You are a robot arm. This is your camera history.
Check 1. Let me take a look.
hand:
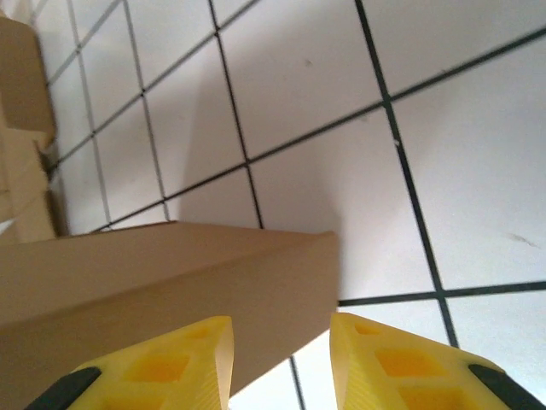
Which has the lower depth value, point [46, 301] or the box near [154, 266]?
point [46, 301]
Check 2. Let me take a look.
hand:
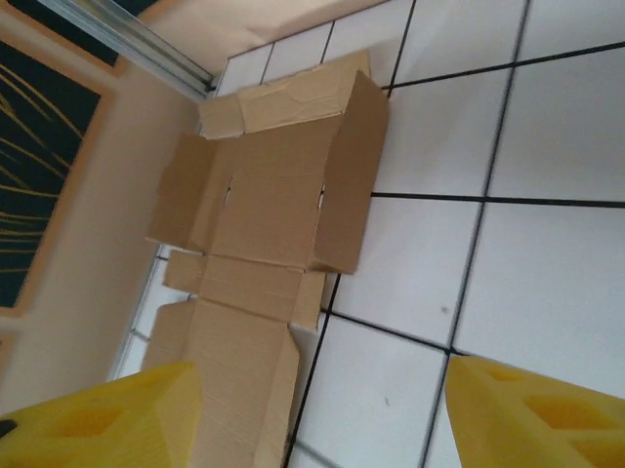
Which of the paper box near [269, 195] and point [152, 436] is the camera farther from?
paper box near [269, 195]
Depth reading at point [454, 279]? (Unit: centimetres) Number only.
24.8
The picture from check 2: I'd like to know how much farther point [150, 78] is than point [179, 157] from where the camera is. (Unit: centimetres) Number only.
9.7
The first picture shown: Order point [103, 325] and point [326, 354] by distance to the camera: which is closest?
point [103, 325]
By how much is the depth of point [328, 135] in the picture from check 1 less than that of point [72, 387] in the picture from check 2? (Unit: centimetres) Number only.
34.7
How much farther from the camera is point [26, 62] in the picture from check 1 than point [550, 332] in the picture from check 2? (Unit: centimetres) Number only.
20.5
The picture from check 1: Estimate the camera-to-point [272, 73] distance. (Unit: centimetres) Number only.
21.6
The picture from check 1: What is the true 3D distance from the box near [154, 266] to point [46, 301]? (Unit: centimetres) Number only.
4.0
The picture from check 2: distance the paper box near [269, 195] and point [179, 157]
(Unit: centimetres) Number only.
15.7
